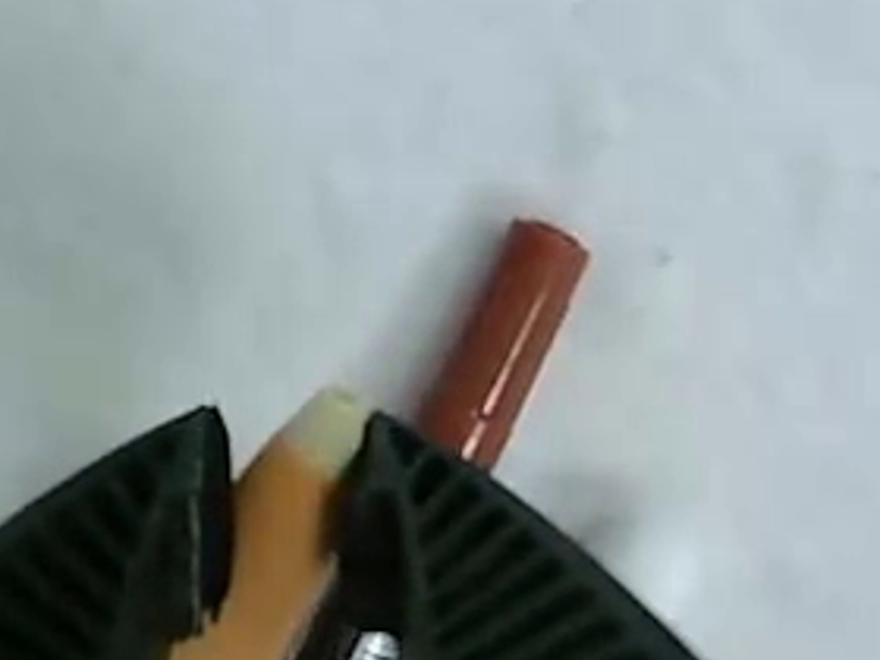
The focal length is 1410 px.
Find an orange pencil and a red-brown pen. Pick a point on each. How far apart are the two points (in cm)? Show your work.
Orange pencil: at (265, 554), depth ≈ 13.5 cm
Red-brown pen: at (517, 312), depth ≈ 16.8 cm
Offset in the image plane ≈ 3.6 cm
Depth offset = 16.8 − 13.5 = 3.3 cm
Straight-line distance = √(offset in the image plane² + depth offset²) = √(3.6² + 3.3²) = 4.9 cm
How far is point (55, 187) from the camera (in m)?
0.18
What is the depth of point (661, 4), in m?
0.16
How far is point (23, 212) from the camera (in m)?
0.18
